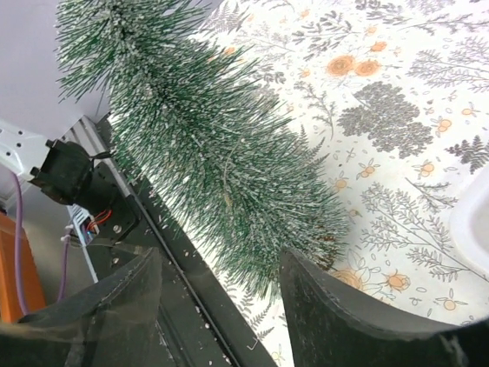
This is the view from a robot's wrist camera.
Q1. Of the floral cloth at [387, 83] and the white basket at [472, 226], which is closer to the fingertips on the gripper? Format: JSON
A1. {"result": "white basket"}

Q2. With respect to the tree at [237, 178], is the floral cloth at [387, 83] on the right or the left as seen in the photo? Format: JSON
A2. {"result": "right"}

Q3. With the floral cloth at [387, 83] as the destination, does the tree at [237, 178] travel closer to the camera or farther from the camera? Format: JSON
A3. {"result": "farther"}

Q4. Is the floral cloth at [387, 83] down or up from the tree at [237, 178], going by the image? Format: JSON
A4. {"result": "up"}

